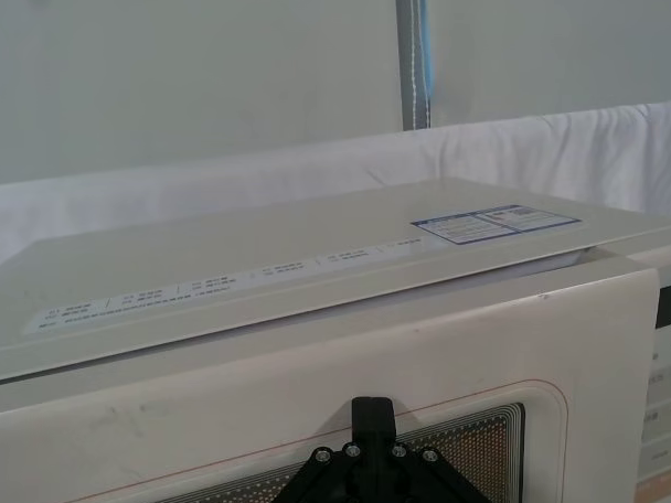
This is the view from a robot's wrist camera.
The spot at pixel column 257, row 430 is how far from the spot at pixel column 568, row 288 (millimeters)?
approx. 144 mm
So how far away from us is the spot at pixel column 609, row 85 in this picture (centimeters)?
approx. 86.6 cm
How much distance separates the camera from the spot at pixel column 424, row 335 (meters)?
approx. 0.178 m
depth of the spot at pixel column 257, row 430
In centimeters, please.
approx. 17.2 cm
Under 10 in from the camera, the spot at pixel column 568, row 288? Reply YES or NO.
YES
